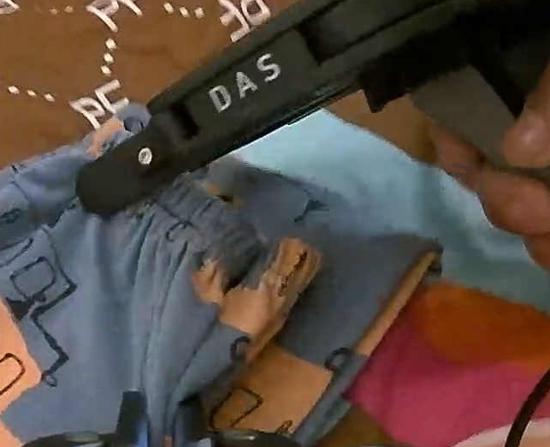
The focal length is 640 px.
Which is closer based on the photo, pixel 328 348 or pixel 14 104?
pixel 328 348

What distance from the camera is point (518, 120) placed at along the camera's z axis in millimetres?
142

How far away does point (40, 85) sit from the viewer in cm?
29.6

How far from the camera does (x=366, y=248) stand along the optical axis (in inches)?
8.25

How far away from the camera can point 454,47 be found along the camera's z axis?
0.442 feet

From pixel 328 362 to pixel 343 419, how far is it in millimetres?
18

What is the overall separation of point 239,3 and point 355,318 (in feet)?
0.701

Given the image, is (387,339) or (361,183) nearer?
(387,339)

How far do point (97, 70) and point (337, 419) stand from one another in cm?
21.9

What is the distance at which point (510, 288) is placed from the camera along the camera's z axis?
0.221 meters

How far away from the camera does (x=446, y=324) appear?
0.686 ft

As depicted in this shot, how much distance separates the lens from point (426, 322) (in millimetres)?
209

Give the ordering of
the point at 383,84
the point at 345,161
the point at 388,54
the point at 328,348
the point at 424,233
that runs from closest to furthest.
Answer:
the point at 388,54, the point at 383,84, the point at 328,348, the point at 424,233, the point at 345,161

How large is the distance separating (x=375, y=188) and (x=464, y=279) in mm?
58

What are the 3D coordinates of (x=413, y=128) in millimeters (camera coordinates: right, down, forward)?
(64, -43, 282)

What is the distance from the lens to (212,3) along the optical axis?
33.8 cm

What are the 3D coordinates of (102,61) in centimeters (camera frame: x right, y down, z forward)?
(-8.8, -8.6, 31.5)

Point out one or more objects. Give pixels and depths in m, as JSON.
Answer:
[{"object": "multicoloured sheet", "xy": [450, 372], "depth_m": 0.196}]
